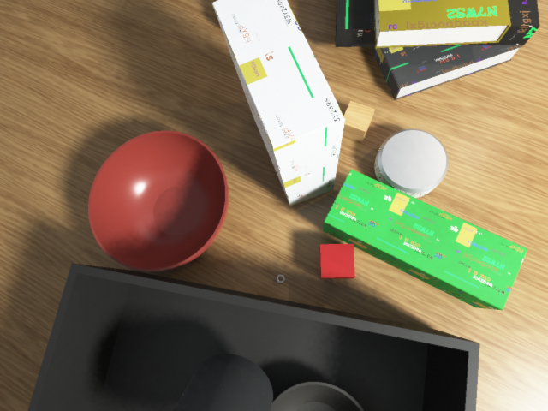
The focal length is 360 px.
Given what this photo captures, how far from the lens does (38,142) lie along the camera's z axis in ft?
1.826

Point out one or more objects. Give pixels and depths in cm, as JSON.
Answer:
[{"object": "can", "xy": [412, 162], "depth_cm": 44.8}, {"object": "block", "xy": [357, 121], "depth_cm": 47.0}, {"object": "box", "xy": [425, 241], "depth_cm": 39.3}, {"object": "bowl", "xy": [158, 201], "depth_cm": 50.7}]

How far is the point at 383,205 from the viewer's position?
408mm

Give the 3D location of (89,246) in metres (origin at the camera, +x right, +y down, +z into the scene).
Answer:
(-0.258, 0.057, 0.508)

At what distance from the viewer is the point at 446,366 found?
0.362 m

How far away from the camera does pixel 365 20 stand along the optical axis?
0.467 metres

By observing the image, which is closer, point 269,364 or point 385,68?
point 269,364

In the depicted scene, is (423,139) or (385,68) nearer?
(423,139)

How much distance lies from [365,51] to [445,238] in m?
0.298

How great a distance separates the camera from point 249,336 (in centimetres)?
45.3

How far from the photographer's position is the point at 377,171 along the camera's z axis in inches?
18.46

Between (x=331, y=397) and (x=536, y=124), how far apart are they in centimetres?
43.3

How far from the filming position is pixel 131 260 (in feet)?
1.446

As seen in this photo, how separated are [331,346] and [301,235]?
0.140 meters

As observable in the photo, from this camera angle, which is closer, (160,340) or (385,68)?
(160,340)

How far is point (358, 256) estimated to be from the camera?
1.520 feet

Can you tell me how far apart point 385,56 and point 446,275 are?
0.970 feet

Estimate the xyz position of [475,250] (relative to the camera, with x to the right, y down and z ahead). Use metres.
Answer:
(0.214, 0.048, 0.385)
